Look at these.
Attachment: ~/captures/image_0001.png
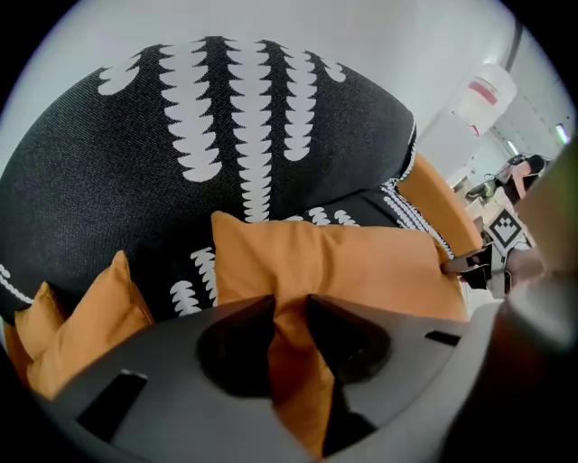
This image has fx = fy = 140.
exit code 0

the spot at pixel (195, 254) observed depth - 229 mm
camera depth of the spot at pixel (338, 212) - 326 mm
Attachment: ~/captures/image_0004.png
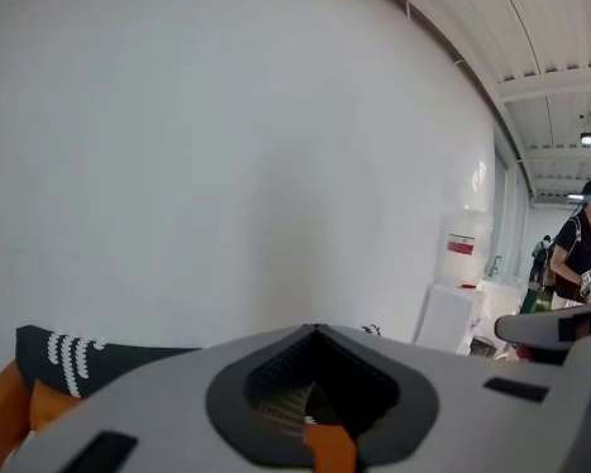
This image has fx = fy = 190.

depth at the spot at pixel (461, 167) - 931 mm
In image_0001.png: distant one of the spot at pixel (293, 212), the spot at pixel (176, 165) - The spot at pixel (293, 212)
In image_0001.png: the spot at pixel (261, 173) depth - 178 mm
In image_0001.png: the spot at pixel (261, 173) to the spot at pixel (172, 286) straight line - 249 mm
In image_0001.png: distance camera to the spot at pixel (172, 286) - 191 mm
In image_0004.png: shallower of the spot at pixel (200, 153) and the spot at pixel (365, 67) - The spot at pixel (200, 153)
